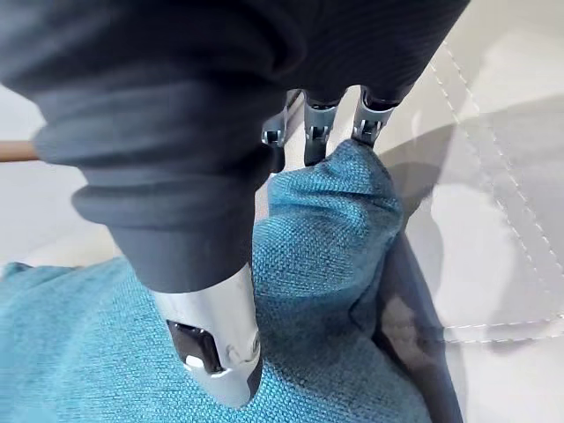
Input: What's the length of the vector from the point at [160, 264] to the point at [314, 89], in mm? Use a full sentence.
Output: The direct distance between the point at [160, 264] and the point at [314, 89] works out to 70 mm.
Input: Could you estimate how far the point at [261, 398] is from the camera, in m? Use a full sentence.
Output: The point at [261, 398] is at a depth of 0.104 m.
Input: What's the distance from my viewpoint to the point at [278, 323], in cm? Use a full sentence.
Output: The point at [278, 323] has a depth from the camera of 11.6 cm.
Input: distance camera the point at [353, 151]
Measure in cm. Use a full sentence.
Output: From the lens, the point at [353, 151] is about 14.1 cm away.
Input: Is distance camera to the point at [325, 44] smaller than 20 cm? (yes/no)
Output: yes
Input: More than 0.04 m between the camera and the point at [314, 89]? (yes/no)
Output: yes
